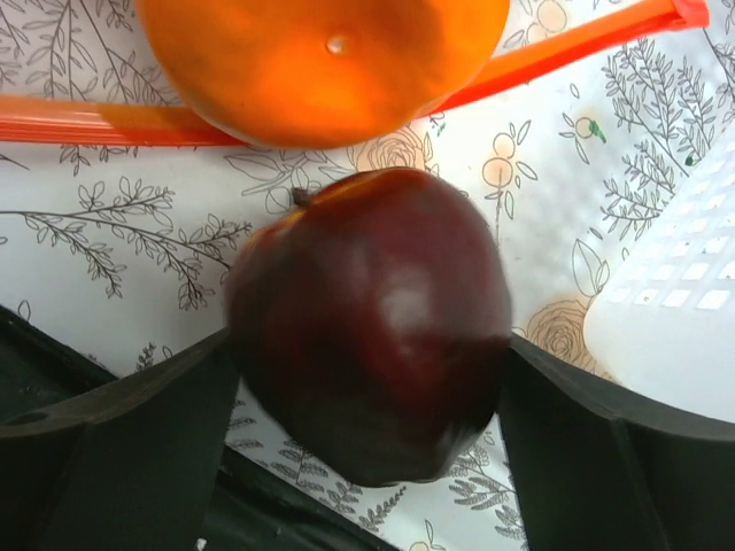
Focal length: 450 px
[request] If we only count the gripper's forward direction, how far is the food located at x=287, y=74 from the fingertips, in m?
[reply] 0.019
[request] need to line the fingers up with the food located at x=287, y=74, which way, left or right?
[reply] left
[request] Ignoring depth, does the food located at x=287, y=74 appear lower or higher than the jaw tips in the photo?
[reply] Higher
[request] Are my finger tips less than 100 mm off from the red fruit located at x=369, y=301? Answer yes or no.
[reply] Yes
